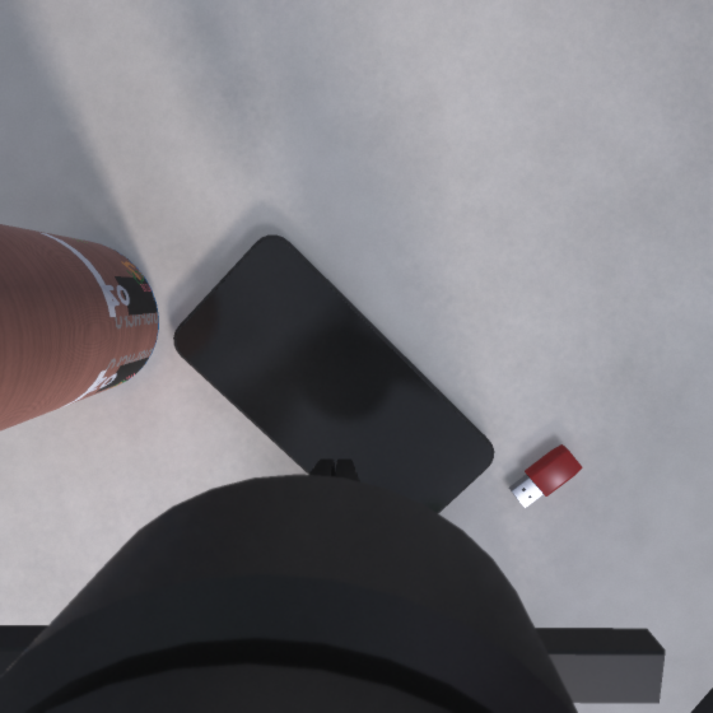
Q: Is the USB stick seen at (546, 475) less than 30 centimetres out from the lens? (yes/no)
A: Yes.
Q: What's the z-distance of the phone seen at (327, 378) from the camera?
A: Looks like 21.3 centimetres.
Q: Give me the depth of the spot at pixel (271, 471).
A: Estimated at 22.9 centimetres.
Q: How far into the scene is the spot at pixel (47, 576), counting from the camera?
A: Estimated at 23.8 centimetres.
